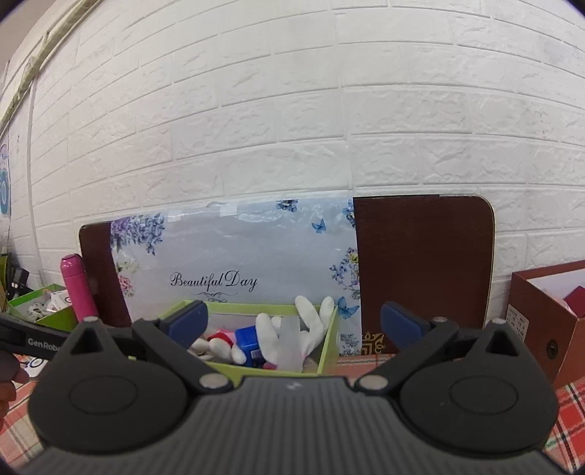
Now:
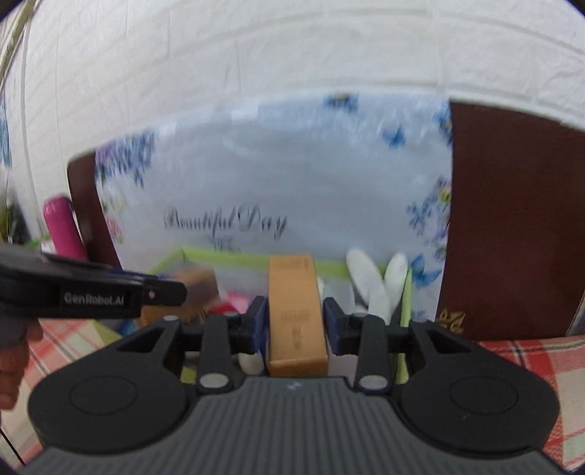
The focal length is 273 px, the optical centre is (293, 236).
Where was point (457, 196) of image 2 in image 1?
[362, 258]
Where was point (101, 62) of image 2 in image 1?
[113, 150]
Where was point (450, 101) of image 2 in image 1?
[354, 199]
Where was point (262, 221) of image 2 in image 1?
[241, 281]
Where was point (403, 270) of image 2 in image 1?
[331, 307]
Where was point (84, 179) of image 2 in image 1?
[98, 243]
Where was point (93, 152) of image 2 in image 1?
[109, 224]
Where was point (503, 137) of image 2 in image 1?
[391, 216]
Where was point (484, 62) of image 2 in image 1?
[382, 164]
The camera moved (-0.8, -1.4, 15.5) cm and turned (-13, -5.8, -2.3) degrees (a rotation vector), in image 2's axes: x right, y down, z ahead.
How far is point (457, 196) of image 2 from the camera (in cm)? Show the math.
Same point in image 1: (362, 258)
Lens distortion: too large to triangulate
Depth: about 20.3 cm
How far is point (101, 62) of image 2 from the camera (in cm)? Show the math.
Same point in image 1: (113, 150)
Lens distortion: too large to triangulate
Depth: about 29.8 cm
